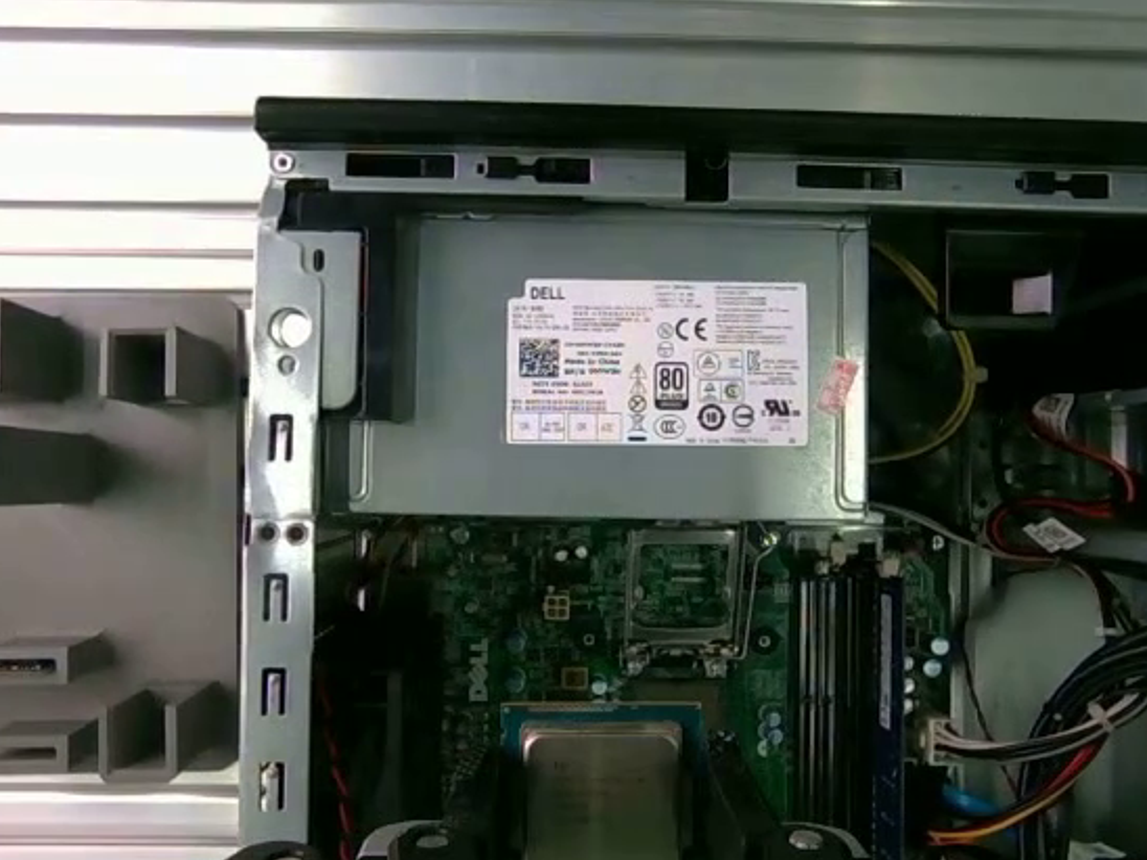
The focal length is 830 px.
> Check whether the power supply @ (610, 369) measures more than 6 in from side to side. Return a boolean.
false
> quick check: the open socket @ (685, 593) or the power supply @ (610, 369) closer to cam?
power supply
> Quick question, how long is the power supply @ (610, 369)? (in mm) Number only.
116
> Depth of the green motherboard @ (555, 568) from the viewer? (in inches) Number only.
13.8
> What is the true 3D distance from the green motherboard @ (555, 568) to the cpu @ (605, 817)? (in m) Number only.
0.202
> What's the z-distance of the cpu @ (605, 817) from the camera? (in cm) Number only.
15.0
